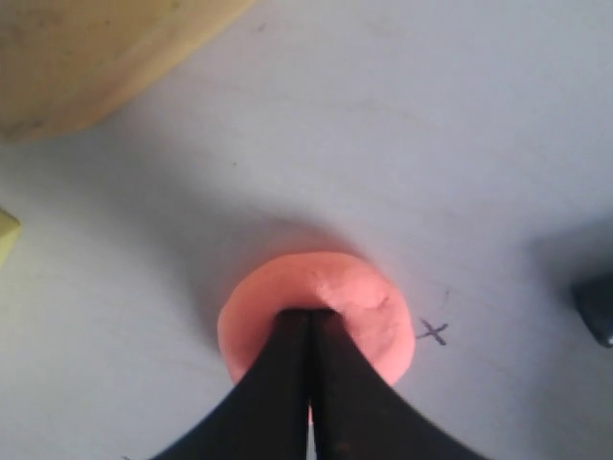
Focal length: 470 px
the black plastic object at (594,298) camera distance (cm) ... 11.1
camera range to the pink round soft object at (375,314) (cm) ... 11.6
